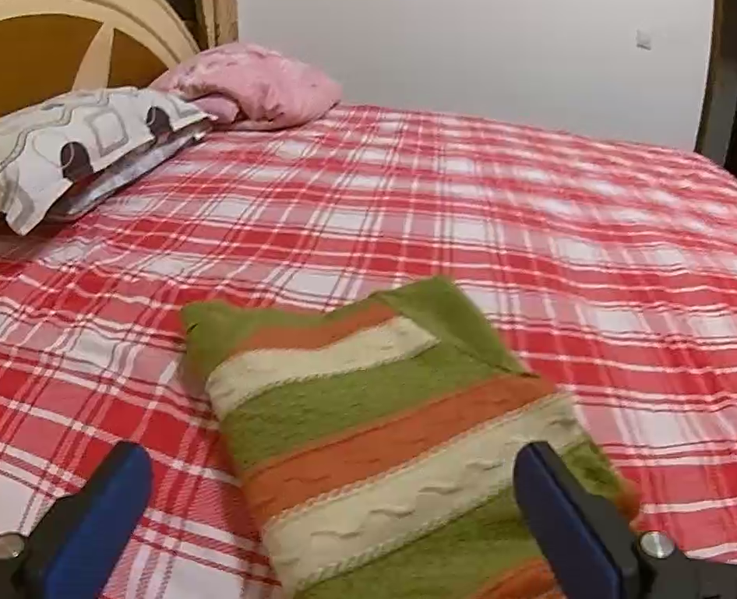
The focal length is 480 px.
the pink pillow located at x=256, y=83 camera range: 106.3 centimeters
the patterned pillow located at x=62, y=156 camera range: 52.0 centimeters
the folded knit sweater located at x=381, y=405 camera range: 25.8 centimeters
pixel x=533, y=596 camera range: 19.9 centimeters
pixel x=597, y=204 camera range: 78.2 centimeters
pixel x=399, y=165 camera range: 85.1 centimeters
